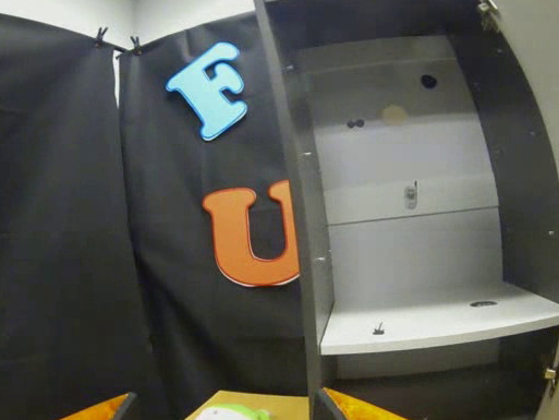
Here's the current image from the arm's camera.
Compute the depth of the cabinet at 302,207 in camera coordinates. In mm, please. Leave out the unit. 390
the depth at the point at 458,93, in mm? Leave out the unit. 600
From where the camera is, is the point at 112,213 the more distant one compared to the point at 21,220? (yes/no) Yes.
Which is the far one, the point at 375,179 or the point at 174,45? point at 174,45
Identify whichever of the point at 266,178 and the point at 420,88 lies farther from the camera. point at 266,178
